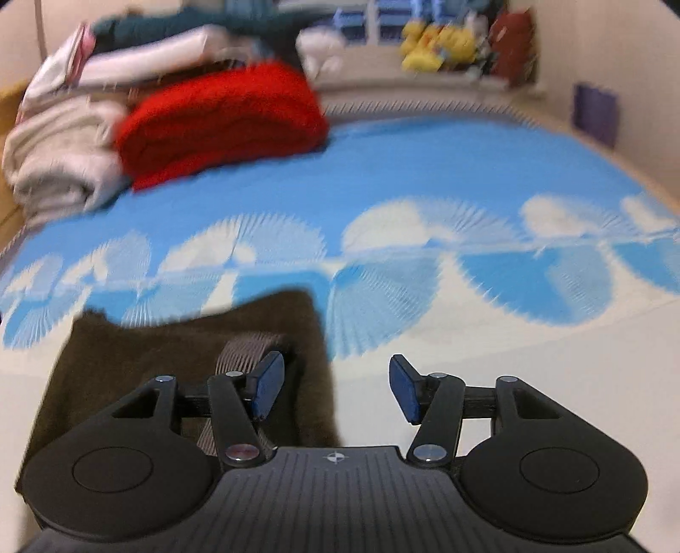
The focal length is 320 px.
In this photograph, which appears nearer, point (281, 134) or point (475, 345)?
point (475, 345)

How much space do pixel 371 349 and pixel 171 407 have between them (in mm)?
269

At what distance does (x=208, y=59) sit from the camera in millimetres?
646

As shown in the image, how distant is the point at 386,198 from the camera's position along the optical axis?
558 millimetres

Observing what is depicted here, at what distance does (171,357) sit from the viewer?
261 mm

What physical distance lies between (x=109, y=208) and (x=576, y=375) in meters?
1.08

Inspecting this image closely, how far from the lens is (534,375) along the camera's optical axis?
0.27 meters

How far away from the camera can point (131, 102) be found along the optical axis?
684 millimetres

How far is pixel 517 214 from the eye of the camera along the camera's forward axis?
0.49 meters

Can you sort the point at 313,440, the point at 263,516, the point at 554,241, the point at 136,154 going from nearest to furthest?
the point at 263,516 < the point at 313,440 < the point at 554,241 < the point at 136,154

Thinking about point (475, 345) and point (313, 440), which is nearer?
point (313, 440)

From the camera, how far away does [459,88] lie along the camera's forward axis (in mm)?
1070

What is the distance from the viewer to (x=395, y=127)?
89.1cm

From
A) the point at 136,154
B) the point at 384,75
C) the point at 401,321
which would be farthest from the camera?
the point at 384,75

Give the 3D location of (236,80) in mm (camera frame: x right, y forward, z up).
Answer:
(-255, 649, 514)

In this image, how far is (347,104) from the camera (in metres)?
1.14

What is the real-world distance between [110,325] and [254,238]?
0.903 feet

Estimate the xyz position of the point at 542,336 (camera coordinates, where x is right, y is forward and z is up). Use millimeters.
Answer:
(232, 304, -57)

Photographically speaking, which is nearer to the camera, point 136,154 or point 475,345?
point 475,345

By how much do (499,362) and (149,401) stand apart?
0.31 m

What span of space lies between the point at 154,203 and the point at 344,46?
1021 mm

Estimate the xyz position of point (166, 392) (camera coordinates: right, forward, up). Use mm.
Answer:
(-48, 77, -30)

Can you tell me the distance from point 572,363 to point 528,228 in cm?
26.3
